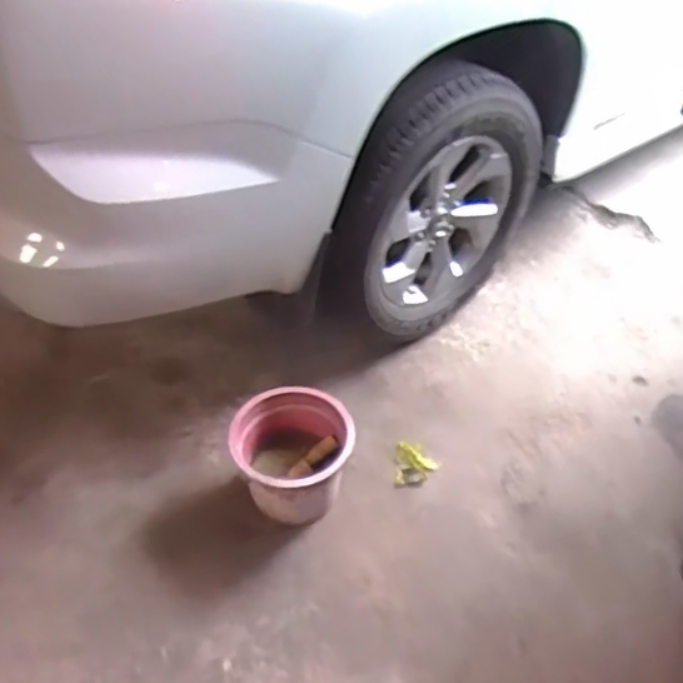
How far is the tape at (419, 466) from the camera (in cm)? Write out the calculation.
Edges: (403, 440), (403, 486)
Actual size: about 11.2 cm
Size in the image = 486 - 440 = 46 px
Focal length: about 710 px
Distance = focal length * actual size / size in the image = 710 * 11.2 / 46 = 172.9 cm
